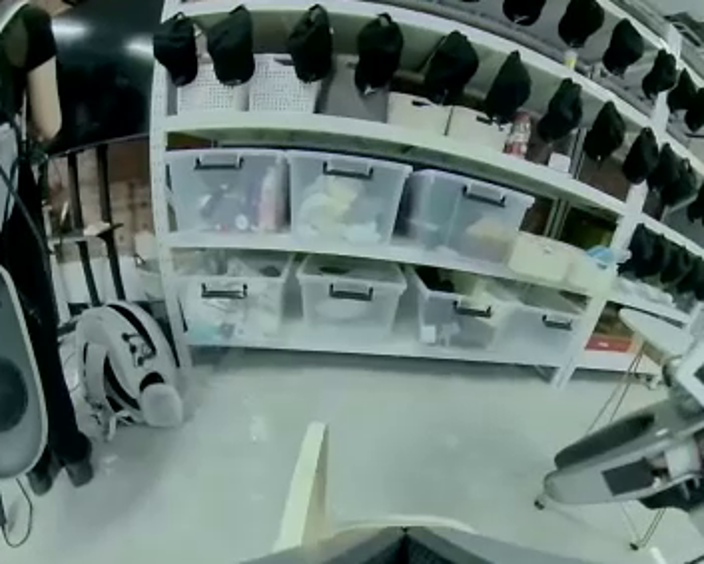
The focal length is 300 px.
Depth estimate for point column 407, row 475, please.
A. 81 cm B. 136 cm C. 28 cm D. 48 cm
A
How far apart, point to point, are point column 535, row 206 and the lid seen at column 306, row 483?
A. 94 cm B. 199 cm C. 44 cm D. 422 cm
B
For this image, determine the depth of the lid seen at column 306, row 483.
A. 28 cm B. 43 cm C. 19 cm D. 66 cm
C
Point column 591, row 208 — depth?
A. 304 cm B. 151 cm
B
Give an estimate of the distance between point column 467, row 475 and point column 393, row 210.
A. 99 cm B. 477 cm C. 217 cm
A
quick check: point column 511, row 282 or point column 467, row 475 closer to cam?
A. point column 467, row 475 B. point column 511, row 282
A
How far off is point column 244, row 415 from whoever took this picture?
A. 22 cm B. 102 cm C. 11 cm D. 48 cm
B
